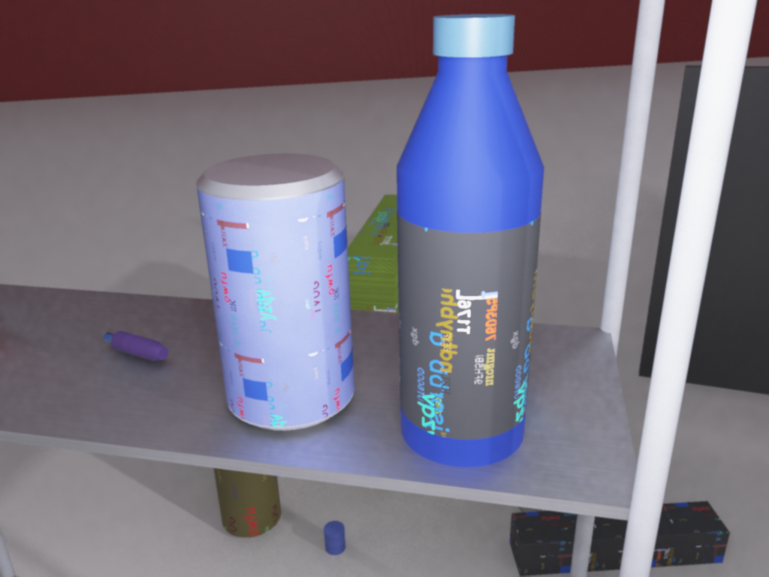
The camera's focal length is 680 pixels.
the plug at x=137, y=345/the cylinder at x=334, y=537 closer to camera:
The plug
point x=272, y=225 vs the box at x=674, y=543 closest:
Point x=272, y=225
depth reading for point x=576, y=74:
155.5 inches
